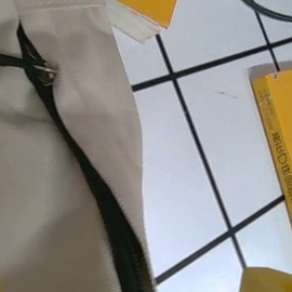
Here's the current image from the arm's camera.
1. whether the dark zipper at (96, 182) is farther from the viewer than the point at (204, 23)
no
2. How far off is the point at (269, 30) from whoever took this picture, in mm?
321
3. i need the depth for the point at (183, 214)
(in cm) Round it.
24
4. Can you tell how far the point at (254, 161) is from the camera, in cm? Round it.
29
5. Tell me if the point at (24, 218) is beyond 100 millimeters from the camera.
yes
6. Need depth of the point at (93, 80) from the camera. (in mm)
203
